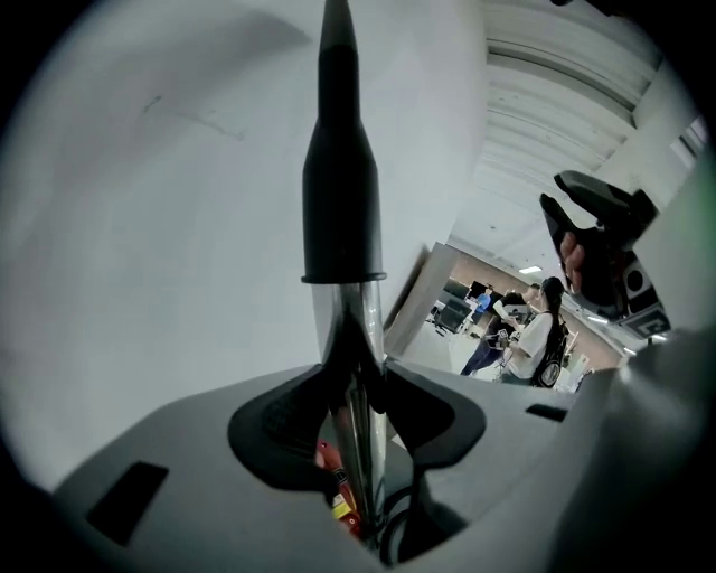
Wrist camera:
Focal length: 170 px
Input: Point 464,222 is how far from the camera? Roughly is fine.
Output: 152 inches from the camera.
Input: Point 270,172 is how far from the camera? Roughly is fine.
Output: 6 inches from the camera.
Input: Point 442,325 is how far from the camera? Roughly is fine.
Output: 123 inches from the camera.
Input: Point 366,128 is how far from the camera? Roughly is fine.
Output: 8 inches from the camera.
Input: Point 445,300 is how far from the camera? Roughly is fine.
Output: 124 inches from the camera.
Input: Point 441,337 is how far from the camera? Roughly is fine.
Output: 59 inches from the camera.
